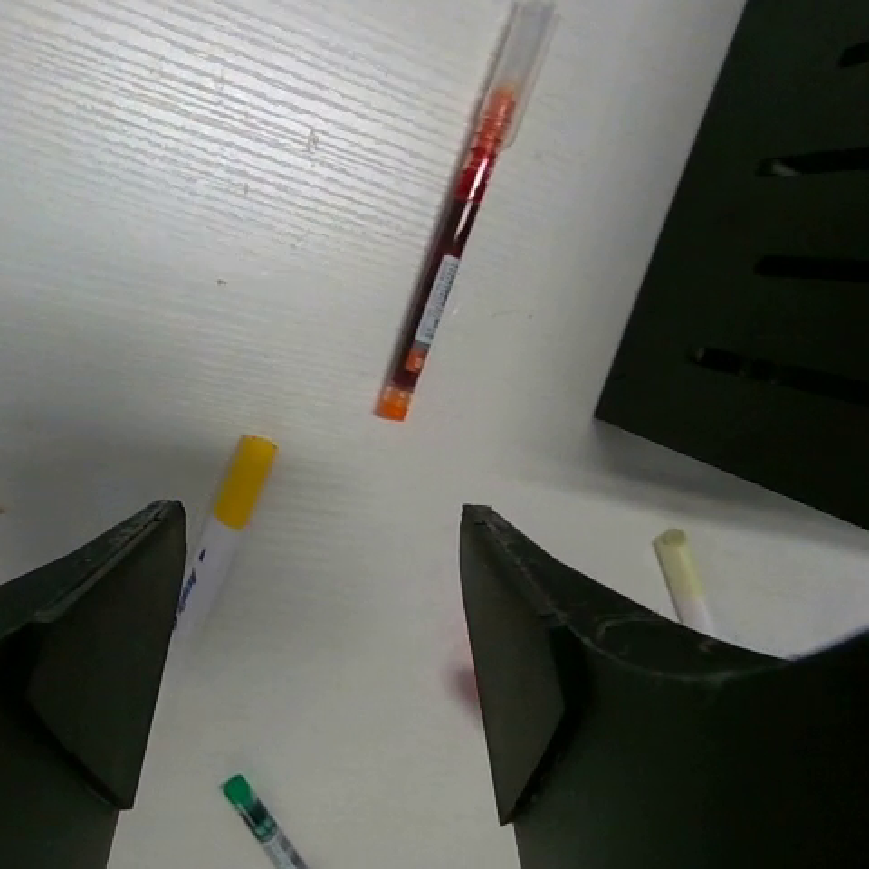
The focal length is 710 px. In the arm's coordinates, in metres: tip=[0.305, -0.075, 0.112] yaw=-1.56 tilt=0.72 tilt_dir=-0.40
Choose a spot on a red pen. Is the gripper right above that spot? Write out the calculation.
Red pen: pixel (522, 53)
Going straight down, the gripper lands at: (236, 426)
Offset right in the image ≈ 0.097 m
Offset up in the image ≈ 0.121 m
Image right, in the arm's axes = (cos(yaw), sin(yaw)) = (cos(-1.56), sin(-1.56)) = (0.011, -1.000)
Image up, in the arm's axes = (-sin(yaw), cos(yaw)) = (1.000, 0.011)
Move = offset right × image right + offset up × image up = 0.097 × (0.011, -1.000) + 0.121 × (1.000, 0.011) = (0.122, -0.096) m
Target = tip + move = (0.305, -0.075) + (0.122, -0.096) = (0.427, -0.171) m
Distance to move = √(0.122² + (-0.096)²) = 0.155 m
Lined up (within 0.02 m)? 0.155 ≥ 0.02, so no
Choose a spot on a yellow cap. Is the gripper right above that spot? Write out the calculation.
Yellow cap: pixel (243, 484)
Going straight down, the gripper lands at: (236, 426)
Offset right in the image ≈ 0.001 m
Offset up in the image ≈ -0.019 m
Image right, in the arm's axes = (cos(yaw), sin(yaw)) = (cos(-1.56), sin(-1.56)) = (0.011, -1.000)
Image up, in the arm's axes = (-sin(yaw), cos(yaw)) = (1.000, 0.011)
Move = offset right × image right + offset up × image up = 0.001 × (0.011, -1.000) + (-0.019) × (1.000, 0.011) = (-0.019, -0.001) m
Target = tip + move = (0.305, -0.075) + (-0.019, -0.001) = (0.286, -0.076) m
Distance to move = √((-0.019)² + (-0.001)²) = 0.019 m
Lined up (within 0.02 m)? 0.019 < 0.02, so yes
